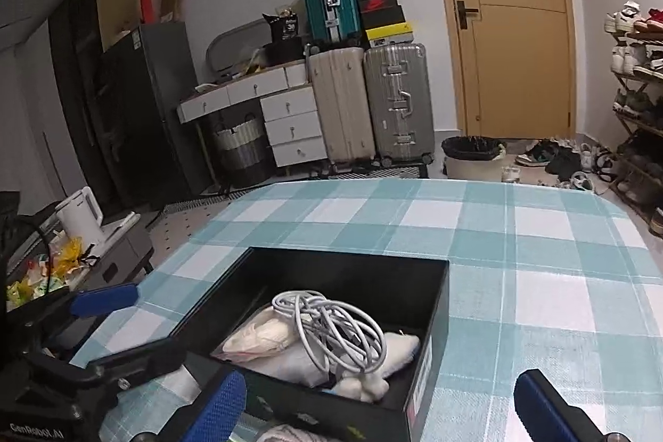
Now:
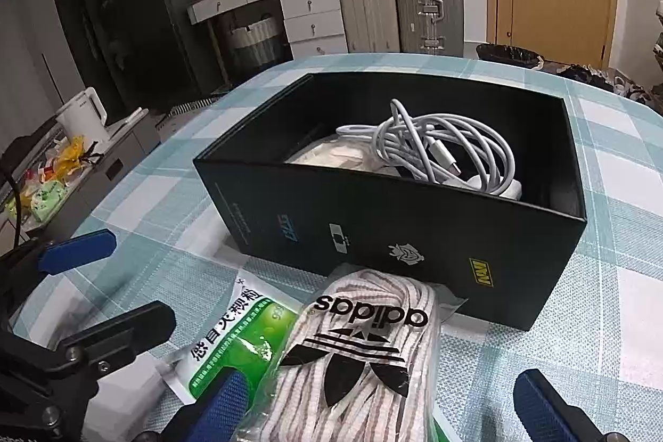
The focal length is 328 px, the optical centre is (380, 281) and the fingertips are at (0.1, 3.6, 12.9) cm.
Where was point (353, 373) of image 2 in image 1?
out of view
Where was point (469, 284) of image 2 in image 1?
[352, 438]
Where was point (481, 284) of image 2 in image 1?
[359, 438]
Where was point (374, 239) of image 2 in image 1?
[286, 408]
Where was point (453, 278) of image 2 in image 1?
[342, 433]
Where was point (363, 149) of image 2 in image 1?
[288, 323]
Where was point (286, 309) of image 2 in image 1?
out of view
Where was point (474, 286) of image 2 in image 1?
[356, 439]
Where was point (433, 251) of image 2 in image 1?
[323, 419]
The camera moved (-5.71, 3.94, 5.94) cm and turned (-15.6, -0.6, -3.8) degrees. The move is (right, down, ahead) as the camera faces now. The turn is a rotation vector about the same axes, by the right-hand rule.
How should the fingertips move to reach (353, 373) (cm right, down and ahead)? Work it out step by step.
Same point in image 1: out of view, so can't triangulate
Estimated depth ~ 10.7 cm
Right of the camera = (x - centre x) * depth / focal length = (353 - 380) * 10.7 / 328 = -0.9 cm
Down from the camera = (y - centre y) * depth / focal length = (373 - 281) * 10.7 / 328 = 3.0 cm
Offset = (right, down, depth) - fingertips = (-0.9, 3.0, 10.7) - (0.1, 3.6, 12.9) = (-1.0, -0.6, -2.2) cm
Would the fingertips close on that exact spot? maybe
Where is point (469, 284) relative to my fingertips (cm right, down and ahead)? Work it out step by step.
Same point in image 1: (352, 438)
Lens distortion: large, but it has little effect on this depth
Corrected for the turn = (352, 438) rotated by (15.6, 0.6, 3.8) degrees = (351, 337)
Parallax in x = 351 - 469 = -118 px
Pixels from centre = 351 - 380 = -29 px
Depth = (focal length * move right - pixels from centre * move ahead) / parallax = (328 * (-5.71) - (-29) * 5.94) / (-118) = (-1872.88 - (-172.26)) / (-118) = -1700.62 / (-118) = 14.4 cm
Right of the camera = (x - centre x) * depth / focal length = (469 - 380) * 14.4 / 328 = 3.9 cm
Down from the camera = (y - centre y) * depth / focal length = (284 - 281) * 14.4 / 328 = 0.1 cm
Offset = (right, down, depth) - fingertips = (3.9, 0.1, 14.4) - (0.1, 3.6, 12.9) = (3.8, -3.5, 1.5) cm
Would the fingertips close on that exact spot? no
